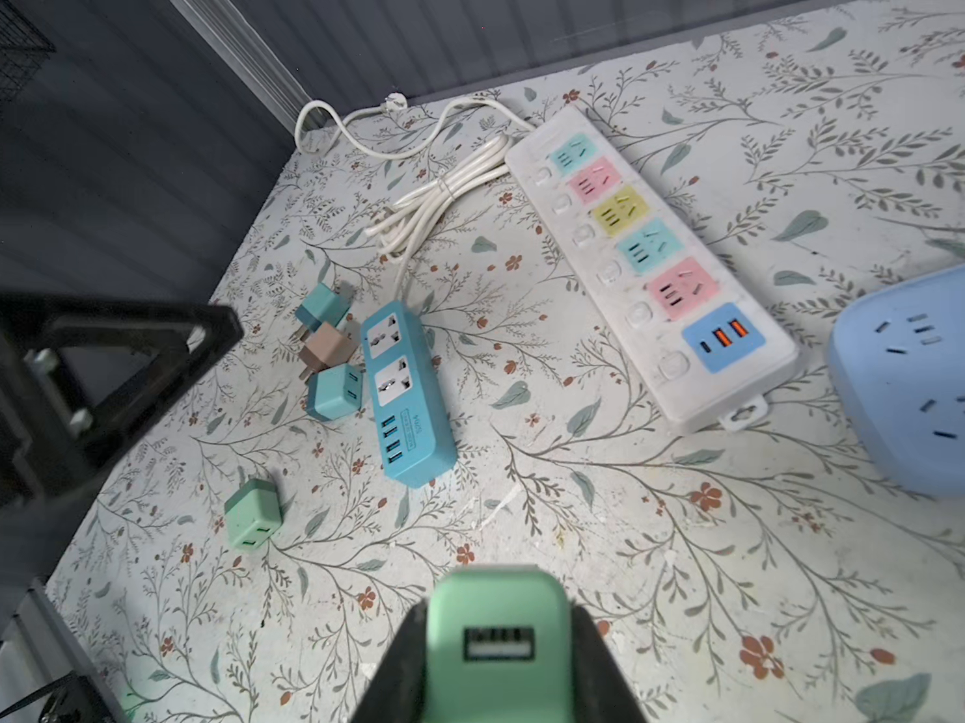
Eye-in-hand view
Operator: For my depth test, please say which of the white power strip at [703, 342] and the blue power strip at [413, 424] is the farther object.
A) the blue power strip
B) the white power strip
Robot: A
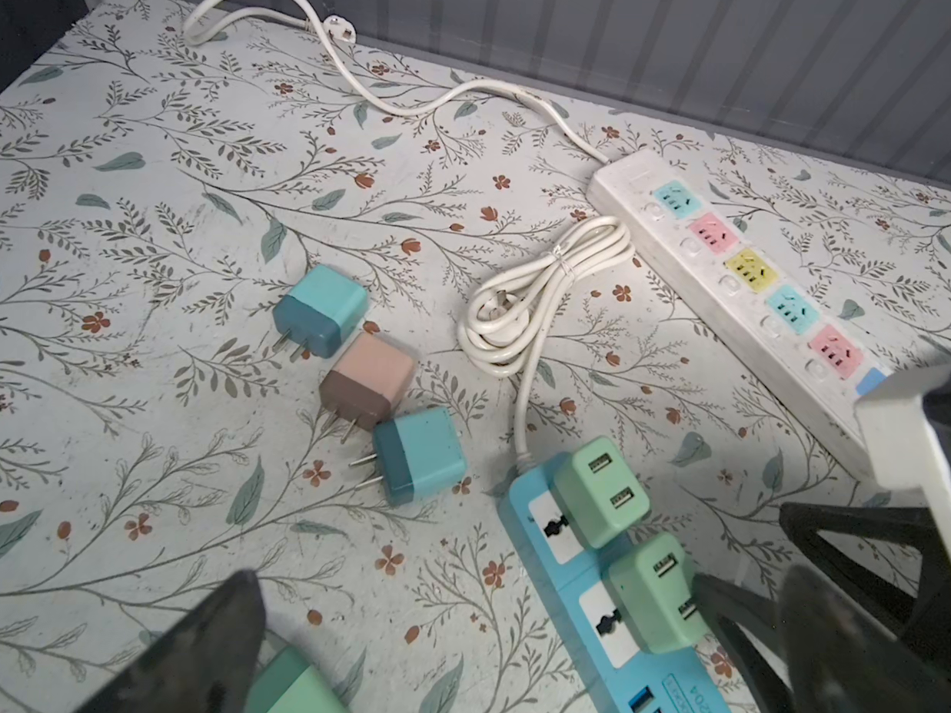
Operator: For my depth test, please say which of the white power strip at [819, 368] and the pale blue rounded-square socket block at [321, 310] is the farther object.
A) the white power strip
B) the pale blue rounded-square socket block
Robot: A
